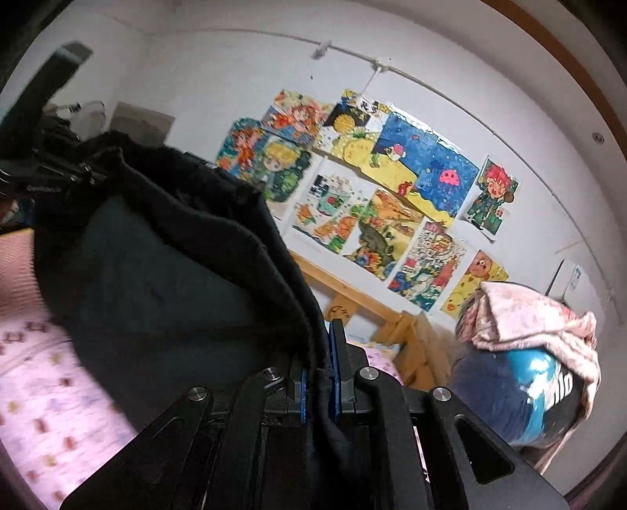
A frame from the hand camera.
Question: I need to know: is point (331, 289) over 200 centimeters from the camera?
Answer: no

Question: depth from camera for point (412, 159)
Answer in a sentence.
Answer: I'd say 99.4 centimeters.

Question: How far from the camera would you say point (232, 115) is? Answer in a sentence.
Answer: Point (232, 115) sits about 110.4 centimeters away.

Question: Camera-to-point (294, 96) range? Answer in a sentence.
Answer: It's roughly 101.5 centimeters from the lens.

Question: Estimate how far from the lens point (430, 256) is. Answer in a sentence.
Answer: I'd say 109.8 centimeters.

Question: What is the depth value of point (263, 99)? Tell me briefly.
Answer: Looks like 104.8 centimeters.

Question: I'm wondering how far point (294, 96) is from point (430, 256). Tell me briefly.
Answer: 105.4 centimeters

